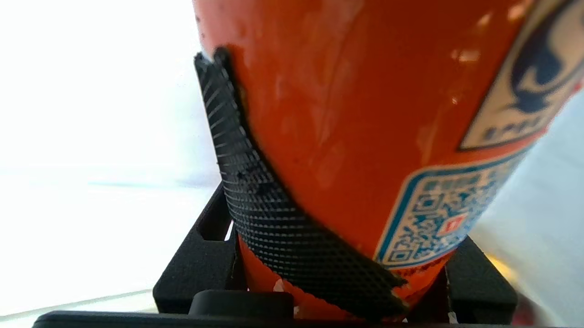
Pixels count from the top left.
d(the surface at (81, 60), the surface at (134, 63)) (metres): 0.04
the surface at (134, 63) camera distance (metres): 0.25
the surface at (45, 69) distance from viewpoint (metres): 0.23
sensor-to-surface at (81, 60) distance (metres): 0.24
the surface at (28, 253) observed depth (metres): 0.36
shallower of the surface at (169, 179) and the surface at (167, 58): surface at (167, 58)
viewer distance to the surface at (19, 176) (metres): 0.29
